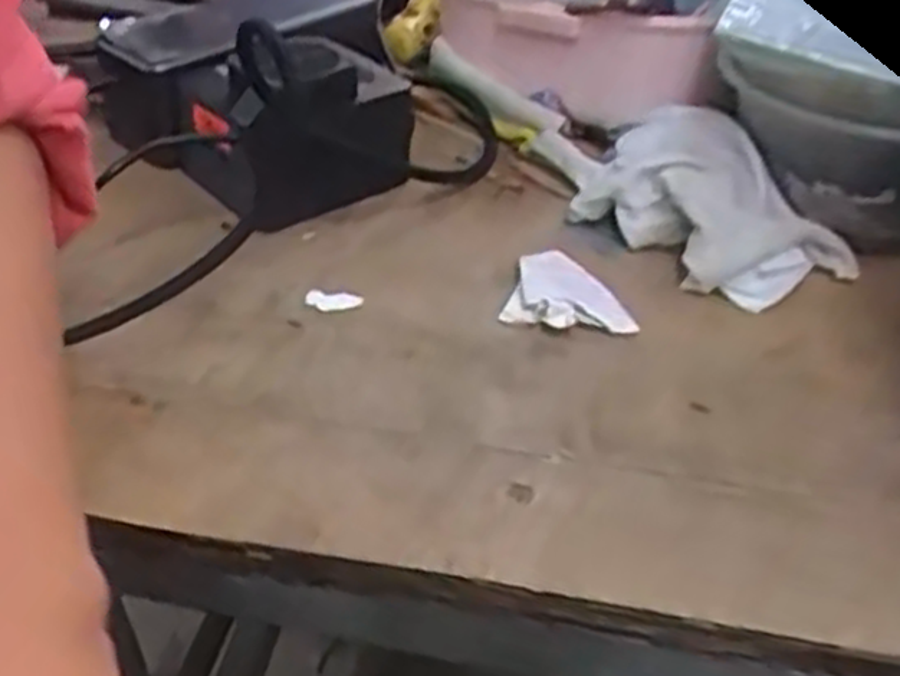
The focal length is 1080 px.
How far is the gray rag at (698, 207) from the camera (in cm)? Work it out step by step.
Edges: (619, 138), (853, 280)
Real size ≈ 10.4 cm
Size in pixels = √((853 − 619)² + (280 − 138)²) = 274 px
Distance = focal length × real size / size in pixels = 1080 × 10.4 / 274 = 41.0 cm
